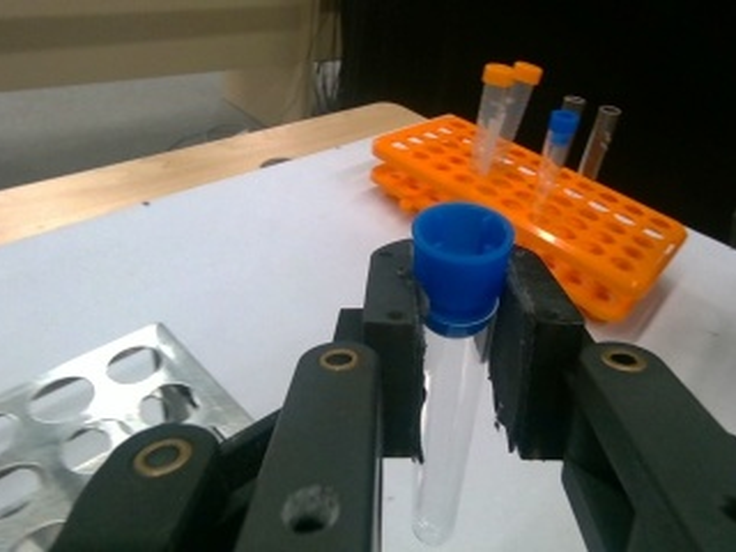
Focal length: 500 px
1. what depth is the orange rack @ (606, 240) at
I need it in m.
0.365
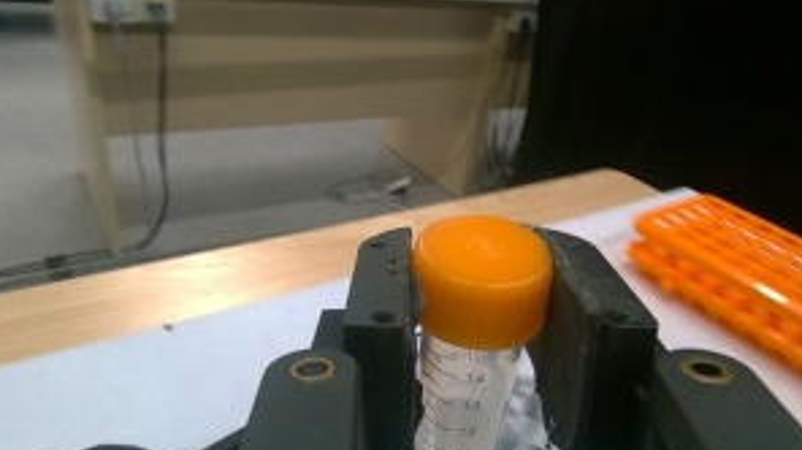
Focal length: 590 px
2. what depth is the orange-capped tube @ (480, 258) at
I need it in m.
0.098
